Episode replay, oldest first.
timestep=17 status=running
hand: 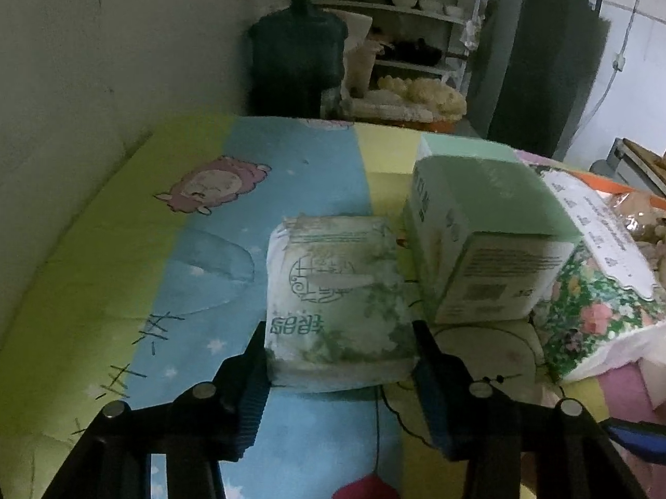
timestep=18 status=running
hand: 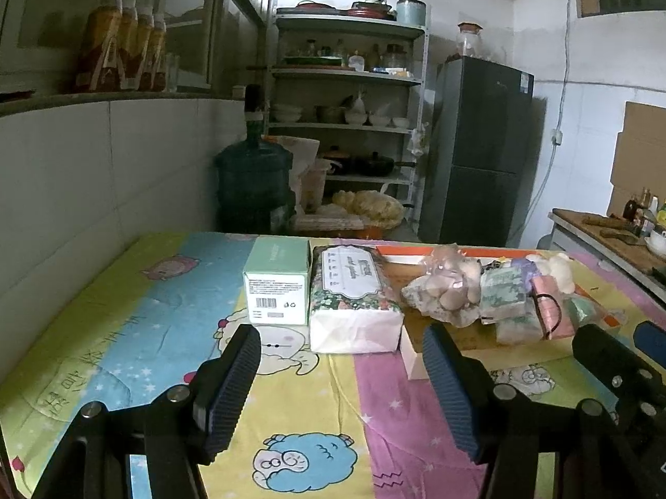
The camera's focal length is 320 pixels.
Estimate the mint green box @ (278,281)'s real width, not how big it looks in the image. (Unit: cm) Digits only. 6.5
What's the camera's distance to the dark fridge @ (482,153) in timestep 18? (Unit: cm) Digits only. 186.7
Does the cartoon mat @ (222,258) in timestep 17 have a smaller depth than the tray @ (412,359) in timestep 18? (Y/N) Y
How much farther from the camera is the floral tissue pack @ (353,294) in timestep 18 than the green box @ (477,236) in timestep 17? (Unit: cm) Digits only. 17.6
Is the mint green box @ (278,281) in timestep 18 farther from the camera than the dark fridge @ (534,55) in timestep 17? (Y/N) N
